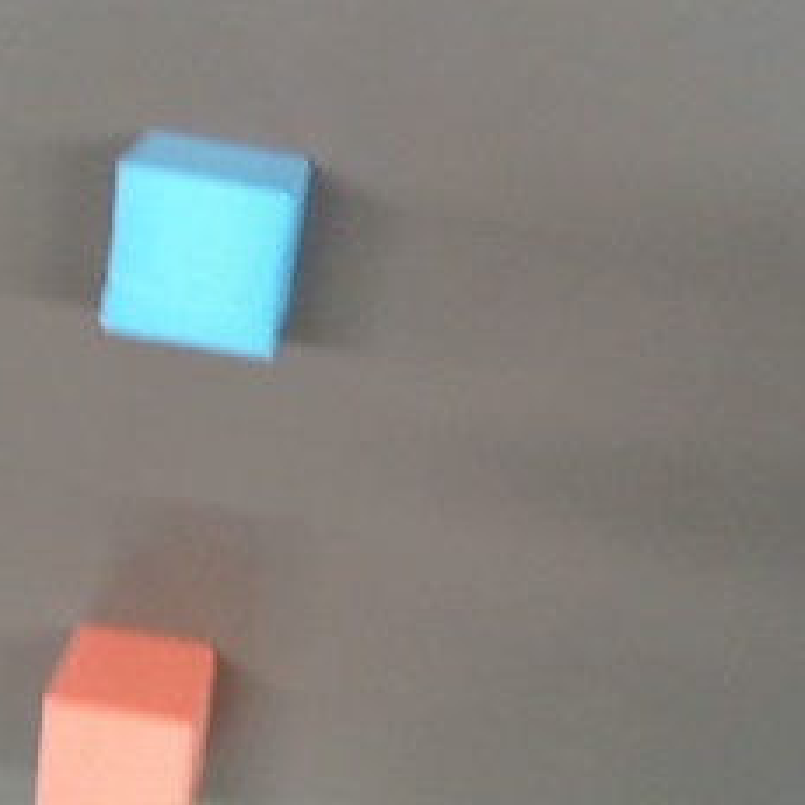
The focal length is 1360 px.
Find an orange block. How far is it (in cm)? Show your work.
Position in the image: (131, 691)
Opposite edges: (43, 726), (206, 750)
Size in pixels = √((206 − 43)² + (750 − 726)²) = 165 px
Physical size ≈ 6.6 cm
Distance from the camera = focal length × physical size ÷ size in pixels = 1360 × 6.6 ÷ 165 = 54.4 cm
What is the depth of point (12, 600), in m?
0.59
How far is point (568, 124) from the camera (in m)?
0.50
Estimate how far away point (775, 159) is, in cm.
49.9
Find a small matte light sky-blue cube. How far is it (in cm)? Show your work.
Position in the image: (208, 218)
Opposite edges: (114, 229), (297, 259)
Size in pixels = √((297 − 114)² + (259 − 229)²) = 185 px
Physical size ≈ 6.3 cm
Distance from the camera = focal length × physical size ÷ size in pixels = 1360 × 6.3 ÷ 185 = 46.3 cm
